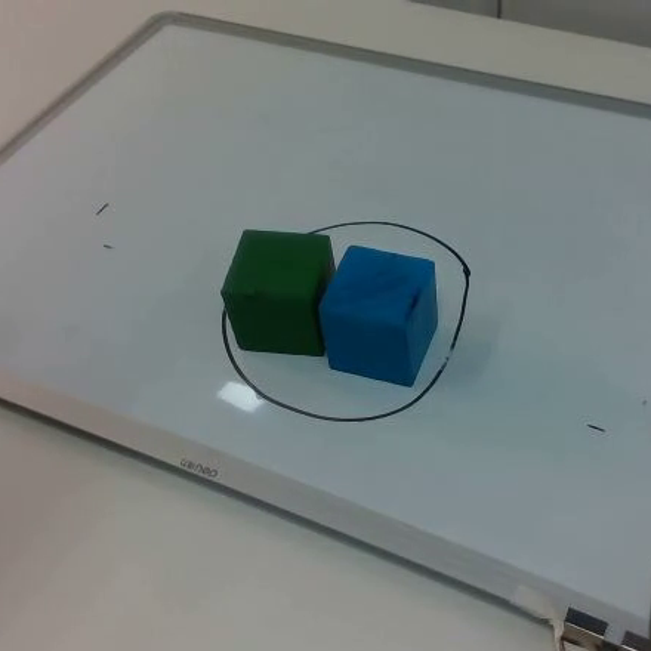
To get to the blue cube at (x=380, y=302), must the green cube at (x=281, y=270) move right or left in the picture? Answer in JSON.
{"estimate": "right"}
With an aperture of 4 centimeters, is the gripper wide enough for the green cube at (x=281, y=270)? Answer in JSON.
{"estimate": false}
